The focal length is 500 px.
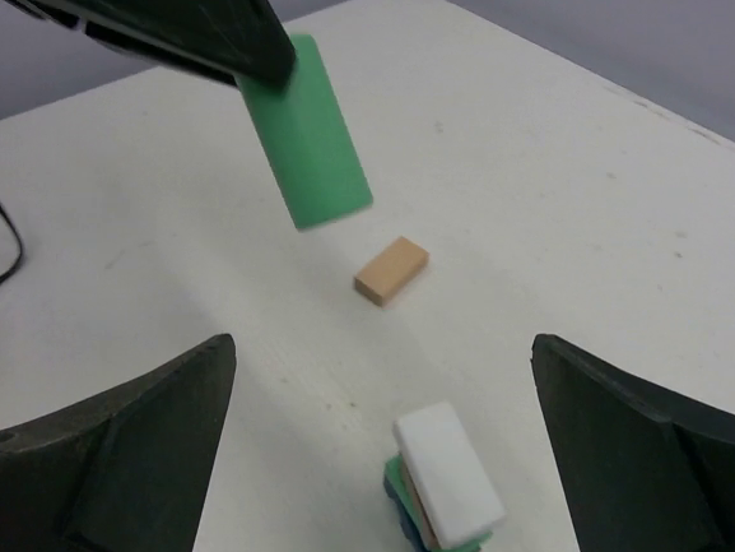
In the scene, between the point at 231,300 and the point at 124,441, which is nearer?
the point at 124,441

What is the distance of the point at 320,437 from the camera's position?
32.6cm

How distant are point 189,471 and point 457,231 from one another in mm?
368

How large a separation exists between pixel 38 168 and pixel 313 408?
39.4cm

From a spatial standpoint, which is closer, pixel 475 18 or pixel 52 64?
pixel 52 64

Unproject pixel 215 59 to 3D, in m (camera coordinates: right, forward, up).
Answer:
(-0.047, 0.159, 0.068)

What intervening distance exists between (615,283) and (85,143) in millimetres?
546

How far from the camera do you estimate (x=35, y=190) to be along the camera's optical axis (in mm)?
490

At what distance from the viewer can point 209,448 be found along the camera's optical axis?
0.423 feet

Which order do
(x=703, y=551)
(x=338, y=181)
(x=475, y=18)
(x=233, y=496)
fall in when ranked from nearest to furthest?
1. (x=703, y=551)
2. (x=338, y=181)
3. (x=233, y=496)
4. (x=475, y=18)

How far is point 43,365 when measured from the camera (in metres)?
0.36

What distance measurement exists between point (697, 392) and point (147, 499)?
1.224ft

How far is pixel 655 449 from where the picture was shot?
8.0 cm

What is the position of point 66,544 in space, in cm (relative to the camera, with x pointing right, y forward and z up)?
(-4.3, 7.3, -3.9)

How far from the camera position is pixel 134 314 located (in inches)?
15.48

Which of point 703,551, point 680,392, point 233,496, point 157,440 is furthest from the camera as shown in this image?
point 680,392

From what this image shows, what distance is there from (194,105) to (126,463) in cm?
57.8

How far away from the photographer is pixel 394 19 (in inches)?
29.59

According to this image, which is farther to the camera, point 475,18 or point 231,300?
point 475,18

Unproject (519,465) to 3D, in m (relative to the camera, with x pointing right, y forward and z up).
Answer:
(0.096, 0.311, -0.120)

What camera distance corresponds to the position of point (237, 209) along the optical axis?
47.3 cm

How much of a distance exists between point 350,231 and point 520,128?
25.1 cm

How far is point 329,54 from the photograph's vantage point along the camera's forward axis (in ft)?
2.23
